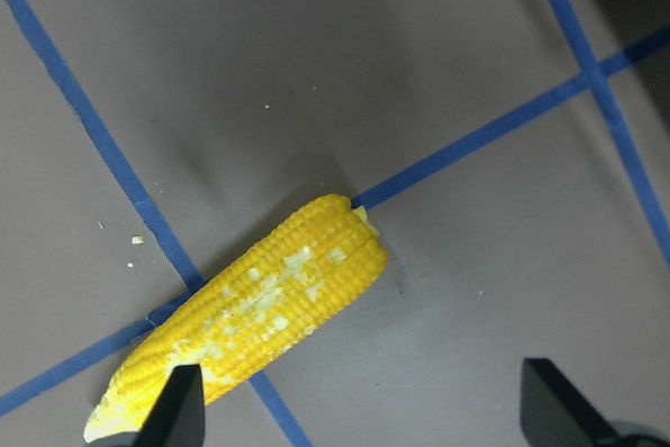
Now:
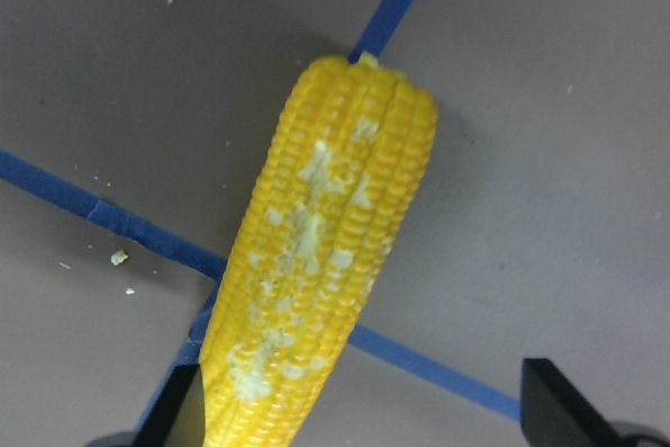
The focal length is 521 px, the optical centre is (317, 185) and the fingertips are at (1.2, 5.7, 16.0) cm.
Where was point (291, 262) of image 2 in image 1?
[249, 308]
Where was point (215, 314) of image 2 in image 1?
[180, 312]
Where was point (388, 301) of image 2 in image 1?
[292, 366]
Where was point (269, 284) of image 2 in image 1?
[227, 313]
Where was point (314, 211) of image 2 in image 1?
[280, 285]
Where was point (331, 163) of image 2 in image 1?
[306, 263]
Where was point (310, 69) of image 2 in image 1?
[326, 198]
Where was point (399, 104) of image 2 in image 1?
[364, 251]
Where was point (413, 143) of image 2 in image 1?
[360, 278]
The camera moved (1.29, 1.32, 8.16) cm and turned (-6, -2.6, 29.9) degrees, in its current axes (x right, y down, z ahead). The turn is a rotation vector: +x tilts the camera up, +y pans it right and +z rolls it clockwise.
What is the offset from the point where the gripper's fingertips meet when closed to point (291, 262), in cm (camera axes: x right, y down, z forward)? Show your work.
Match in image 1: (249, 308)
Lens distortion: small
Corrected for the turn = (249, 308) rotated by (6, 2.6, -29.9) degrees = (328, 265)
Disparity in x = 328 − 291 = 37 px
Pixels from centre = 328 − 317 = 11 px
Depth = (focal length × move right − pixels from centre × move ahead) / disparity = (521 × 1.29 − 11 × 8.16) / 37 = (672.09 − 89.76) / 37 = 582.33 / 37 = 15.7 cm
Right of the camera = (x − centre x) × depth / focal length = (291 − 317) × 15.7 / 521 = -0.8 cm
Down from the camera = (y − centre y) × depth / focal length = (262 − 185) × 15.7 / 521 = 2.3 cm
From the fingertips = (right, down, depth) − fingertips = (-0.8, 2.3, 15.7) − (1.2, 5.7, 16.0) = (-2.0, -3.4, -0.3) cm
Between the fingers? no
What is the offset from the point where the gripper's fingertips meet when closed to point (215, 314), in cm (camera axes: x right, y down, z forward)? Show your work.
Match in image 1: (180, 312)
Lens distortion: small
Corrected for the turn = (180, 312) rotated by (6, 2.6, -29.9) degrees = (272, 300)
Disparity in x = 272 − 215 = 57 px
Pixels from centre = 272 − 317 = -45 px
Depth = (focal length × move right − pixels from centre × move ahead) / disparity = (521 × 1.29 − (-45) × 8.16) / 57 = (672.09 − (-367.2)) / 57 = 1039.29 / 57 = 18.2 cm
Right of the camera = (x − centre x) × depth / focal length = (215 − 317) × 18.2 / 521 = -3.6 cm
Down from the camera = (y − centre y) × depth / focal length = (314 − 185) × 18.2 / 521 = 4.5 cm
From the fingertips = (right, down, depth) − fingertips = (-3.6, 4.5, 18.2) − (1.2, 5.7, 16.0) = (-4.8, -1.2, 2.2) cm
Between the fingers? no
